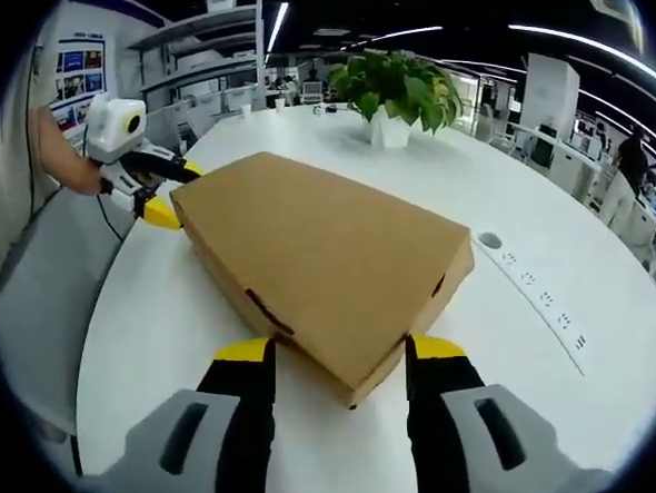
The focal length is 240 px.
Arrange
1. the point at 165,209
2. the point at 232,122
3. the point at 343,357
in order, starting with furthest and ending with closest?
the point at 232,122
the point at 165,209
the point at 343,357

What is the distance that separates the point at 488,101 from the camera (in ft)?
12.689

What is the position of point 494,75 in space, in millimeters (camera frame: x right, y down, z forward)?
(4151, -4292, 3554)

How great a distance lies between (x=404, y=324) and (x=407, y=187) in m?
0.363

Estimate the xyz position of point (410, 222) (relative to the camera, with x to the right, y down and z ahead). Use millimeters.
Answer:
(61, -18, 165)

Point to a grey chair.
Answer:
(38,297)

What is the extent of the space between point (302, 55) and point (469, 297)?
7229 mm

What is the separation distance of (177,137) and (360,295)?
6.908ft

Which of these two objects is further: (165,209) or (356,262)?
(165,209)

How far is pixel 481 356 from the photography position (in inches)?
6.59

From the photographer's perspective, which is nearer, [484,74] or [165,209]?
[165,209]

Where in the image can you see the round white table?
[182,339]

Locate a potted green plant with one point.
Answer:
[395,90]

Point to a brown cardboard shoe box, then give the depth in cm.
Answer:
[315, 258], 14.4 cm

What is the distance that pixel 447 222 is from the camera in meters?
0.164

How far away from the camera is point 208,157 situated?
63.2 cm

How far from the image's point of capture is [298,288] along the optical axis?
0.416 feet

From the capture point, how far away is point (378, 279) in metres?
0.129

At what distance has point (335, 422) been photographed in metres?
0.142

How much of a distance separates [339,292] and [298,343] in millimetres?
36

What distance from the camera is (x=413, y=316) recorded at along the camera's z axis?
0.361 ft
